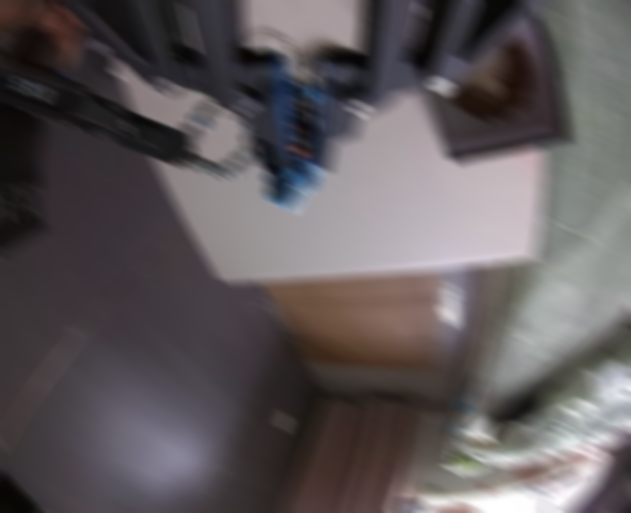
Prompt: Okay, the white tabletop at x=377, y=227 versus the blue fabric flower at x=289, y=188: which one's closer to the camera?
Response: The blue fabric flower is closest.

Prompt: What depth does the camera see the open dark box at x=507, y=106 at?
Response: Depth: 144 mm.

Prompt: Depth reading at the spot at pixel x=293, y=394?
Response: The camera is 1248 mm from the spot at pixel x=293, y=394.

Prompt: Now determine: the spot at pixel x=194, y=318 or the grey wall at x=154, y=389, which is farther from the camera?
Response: The spot at pixel x=194, y=318, I'd say.

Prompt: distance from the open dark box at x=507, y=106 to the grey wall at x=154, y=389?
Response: roughly 888 mm

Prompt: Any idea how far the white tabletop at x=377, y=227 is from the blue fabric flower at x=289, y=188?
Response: 163 mm

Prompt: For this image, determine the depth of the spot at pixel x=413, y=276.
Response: It's about 856 mm away.

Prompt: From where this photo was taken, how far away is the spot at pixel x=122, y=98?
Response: Depth: 503 mm.

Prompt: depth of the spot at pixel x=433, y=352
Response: It's 1076 mm away.

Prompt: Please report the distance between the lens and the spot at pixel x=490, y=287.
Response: Around 517 mm.

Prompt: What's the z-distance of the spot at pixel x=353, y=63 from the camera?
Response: Roughly 63 mm.

